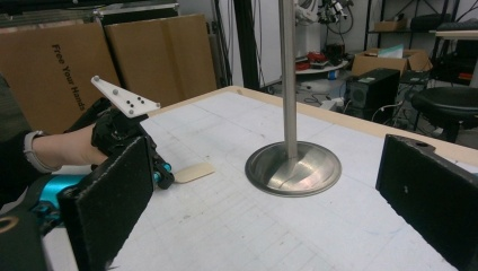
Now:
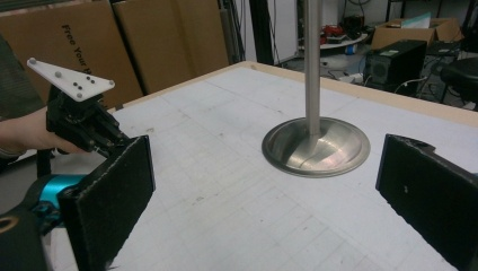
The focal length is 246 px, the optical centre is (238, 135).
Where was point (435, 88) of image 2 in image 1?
[409, 113]
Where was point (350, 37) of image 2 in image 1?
[331, 63]
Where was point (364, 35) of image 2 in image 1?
[345, 62]
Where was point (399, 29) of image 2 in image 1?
[376, 58]
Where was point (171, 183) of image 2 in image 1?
[160, 202]
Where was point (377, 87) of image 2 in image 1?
[354, 112]
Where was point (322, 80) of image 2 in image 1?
[301, 106]
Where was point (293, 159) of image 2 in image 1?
[273, 180]
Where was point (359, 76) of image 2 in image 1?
[340, 100]
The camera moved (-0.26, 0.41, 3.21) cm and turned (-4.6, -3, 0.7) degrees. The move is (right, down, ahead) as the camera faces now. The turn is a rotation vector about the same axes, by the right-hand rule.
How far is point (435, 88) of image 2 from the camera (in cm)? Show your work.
Match in image 1: (409, 113)
Lens distortion: small
With the camera's turn undone = (409, 113) rotated by (4.6, 3, -0.7) degrees = (430, 89)
Parallax in x = 430 − 435 = -5 px, too small to triangulate
Depth by eye ≈ 144.3 cm
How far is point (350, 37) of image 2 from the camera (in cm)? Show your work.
Match in image 1: (331, 63)
Lens distortion: small
With the camera's turn undone = (331, 63) rotated by (4.6, 3, -0.7) degrees = (348, 38)
Parallax in x = 348 − 350 = -2 px, too small to triangulate
Depth by eye ≈ 293.0 cm
